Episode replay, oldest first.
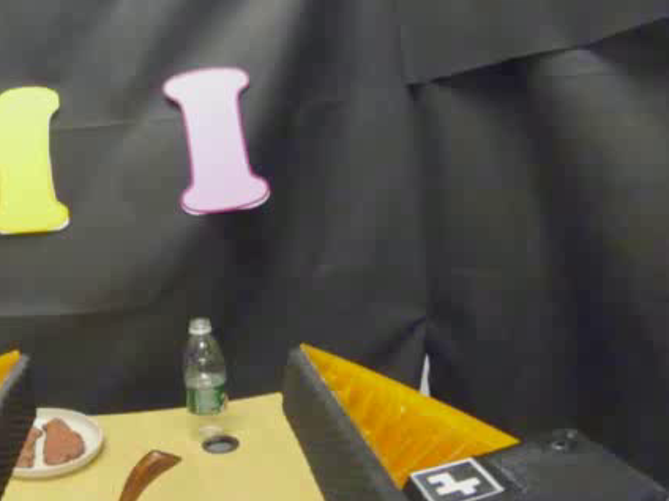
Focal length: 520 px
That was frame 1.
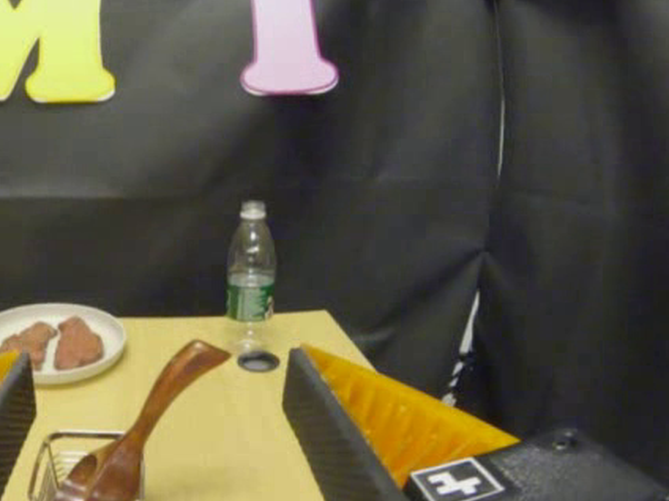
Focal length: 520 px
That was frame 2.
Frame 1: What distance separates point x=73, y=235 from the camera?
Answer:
approximately 33.1 inches
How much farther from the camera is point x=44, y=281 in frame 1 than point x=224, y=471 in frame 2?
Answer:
15.0 inches
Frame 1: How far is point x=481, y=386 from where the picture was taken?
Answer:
approximately 41.2 inches
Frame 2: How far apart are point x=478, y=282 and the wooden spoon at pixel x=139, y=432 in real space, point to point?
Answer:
approximately 35.4 inches
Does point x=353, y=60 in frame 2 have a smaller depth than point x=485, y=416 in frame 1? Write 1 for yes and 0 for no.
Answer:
1
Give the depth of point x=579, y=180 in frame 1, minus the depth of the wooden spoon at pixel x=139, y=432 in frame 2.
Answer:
18.8 inches
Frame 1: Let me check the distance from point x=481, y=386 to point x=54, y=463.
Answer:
approximately 32.6 inches
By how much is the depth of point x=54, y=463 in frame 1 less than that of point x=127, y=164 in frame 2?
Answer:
6.6 inches
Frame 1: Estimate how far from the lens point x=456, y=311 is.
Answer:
approximately 43.4 inches
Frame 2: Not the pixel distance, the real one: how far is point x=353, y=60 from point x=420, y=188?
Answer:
approximately 11.9 inches
